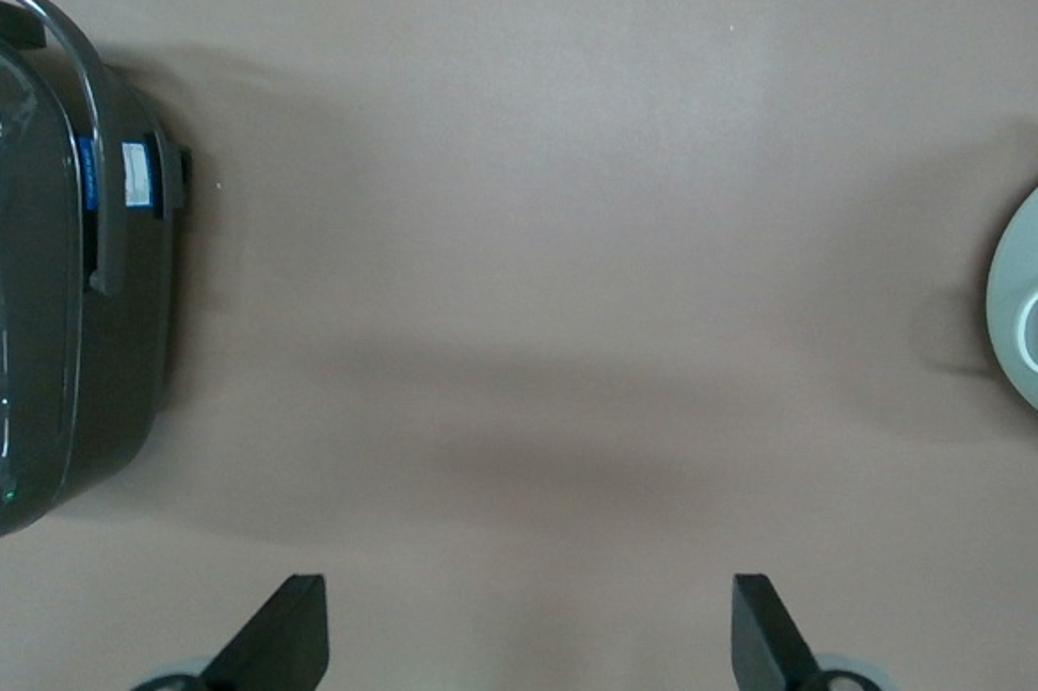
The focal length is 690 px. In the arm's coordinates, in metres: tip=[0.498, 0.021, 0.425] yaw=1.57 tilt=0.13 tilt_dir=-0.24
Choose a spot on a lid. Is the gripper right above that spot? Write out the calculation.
Lid: at (41, 260)
Going straight down, the gripper lands at: (577, 294)
Error right in the image: about -0.329 m
Error up in the image: about 0.053 m
Image right, in the arm's axes = (cos(yaw), sin(yaw)) = (cos(1.57), sin(1.57)) = (0.001, 1.000)
Image up, in the arm's axes = (-sin(yaw), cos(yaw)) = (-1.000, 0.001)
Move = error right * image right + error up * image up = -0.329 * (0.001, 1.000) + 0.053 * (-1.000, 0.001) = (-0.053, -0.329) m
New position = tip + move = (0.498, 0.021) + (-0.053, -0.329) = (0.445, -0.308) m
Length of the move = sqrt((-0.053)^2 + (-0.329)^2) = 0.333 m
Lined up (within 0.02 m)? 0.333 >= 0.02, so no
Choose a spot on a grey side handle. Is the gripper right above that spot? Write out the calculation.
Grey side handle: at (109, 276)
Going straight down, the gripper lands at: (577, 294)
Error right in the image: about -0.307 m
Error up in the image: about 0.039 m
Image right, in the arm's axes = (cos(yaw), sin(yaw)) = (cos(1.57), sin(1.57)) = (0.001, 1.000)
Image up, in the arm's axes = (-sin(yaw), cos(yaw)) = (-1.000, 0.001)
Move = error right * image right + error up * image up = -0.307 * (0.001, 1.000) + 0.039 * (-1.000, 0.001) = (-0.039, -0.307) m
New position = tip + move = (0.498, 0.021) + (-0.039, -0.307) = (0.459, -0.286) m
Length of the move = sqrt((-0.039)^2 + (-0.307)^2) = 0.309 m
Lined up (within 0.02 m)? 0.309 >= 0.02, so no
